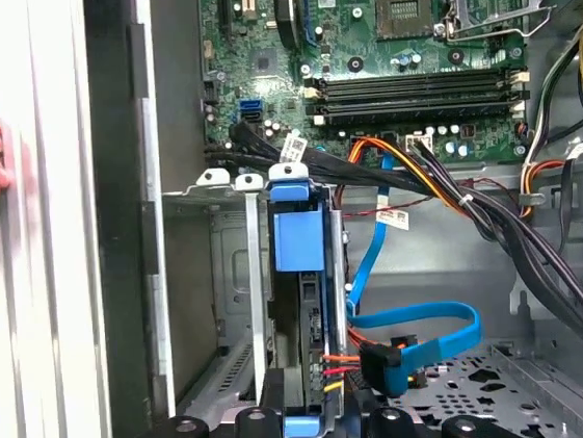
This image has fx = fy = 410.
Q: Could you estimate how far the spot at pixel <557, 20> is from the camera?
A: The depth is 0.291m.
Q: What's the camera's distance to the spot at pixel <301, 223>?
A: About 0.184m from the camera.
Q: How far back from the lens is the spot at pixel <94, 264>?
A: The spot at pixel <94, 264> sits about 0.360m away.
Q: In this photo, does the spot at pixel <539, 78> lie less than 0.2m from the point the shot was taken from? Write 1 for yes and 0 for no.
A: 0
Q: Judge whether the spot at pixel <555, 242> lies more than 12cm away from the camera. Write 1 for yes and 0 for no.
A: 1
